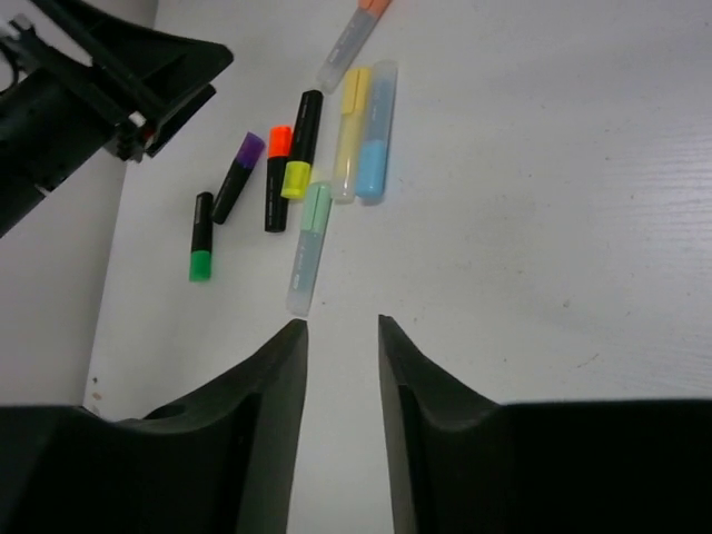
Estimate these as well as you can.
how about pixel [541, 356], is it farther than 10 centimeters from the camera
Yes

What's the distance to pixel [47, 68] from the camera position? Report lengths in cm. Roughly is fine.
26

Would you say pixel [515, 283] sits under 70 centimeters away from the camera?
Yes

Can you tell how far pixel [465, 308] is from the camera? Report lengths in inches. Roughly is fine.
12

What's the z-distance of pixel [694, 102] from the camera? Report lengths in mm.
235

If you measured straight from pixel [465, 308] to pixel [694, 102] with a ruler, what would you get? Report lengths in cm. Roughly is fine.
17

